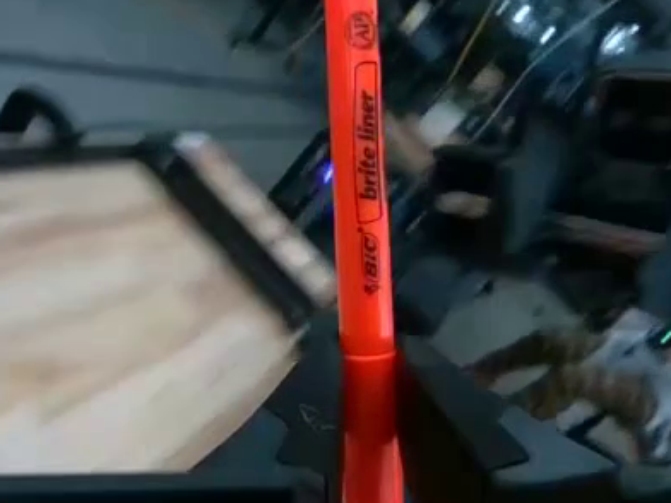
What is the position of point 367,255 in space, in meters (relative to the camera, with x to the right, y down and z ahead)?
(0.005, 0.001, 0.091)

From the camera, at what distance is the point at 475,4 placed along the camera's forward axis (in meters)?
4.137

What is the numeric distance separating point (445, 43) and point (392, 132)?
2595mm

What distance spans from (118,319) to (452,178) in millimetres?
349

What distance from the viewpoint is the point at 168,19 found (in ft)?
13.166

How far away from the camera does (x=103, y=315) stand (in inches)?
19.42

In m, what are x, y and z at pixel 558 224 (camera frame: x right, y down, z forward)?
(0.108, -0.013, 0.272)

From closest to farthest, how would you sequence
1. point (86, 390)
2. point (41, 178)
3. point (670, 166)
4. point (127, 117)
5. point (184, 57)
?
point (670, 166), point (86, 390), point (41, 178), point (127, 117), point (184, 57)

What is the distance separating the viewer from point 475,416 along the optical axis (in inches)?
2.83

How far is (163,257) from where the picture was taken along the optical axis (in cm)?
60.9

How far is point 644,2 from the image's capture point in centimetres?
371.7

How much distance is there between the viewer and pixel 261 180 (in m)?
3.133

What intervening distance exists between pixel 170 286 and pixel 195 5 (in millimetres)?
4700

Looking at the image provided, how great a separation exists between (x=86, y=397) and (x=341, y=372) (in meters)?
0.398

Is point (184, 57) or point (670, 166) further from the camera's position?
point (184, 57)

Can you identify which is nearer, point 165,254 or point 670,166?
point 670,166

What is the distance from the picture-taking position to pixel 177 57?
3.612 m

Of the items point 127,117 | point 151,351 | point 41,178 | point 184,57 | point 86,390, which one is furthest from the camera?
point 184,57

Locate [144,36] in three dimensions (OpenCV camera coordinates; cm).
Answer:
(-121.4, -136.1, 348.8)

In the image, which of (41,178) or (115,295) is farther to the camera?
(41,178)

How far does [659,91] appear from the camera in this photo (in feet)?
0.834

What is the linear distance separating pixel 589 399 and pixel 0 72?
2.864m

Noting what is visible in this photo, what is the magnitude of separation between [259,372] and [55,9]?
3102 millimetres
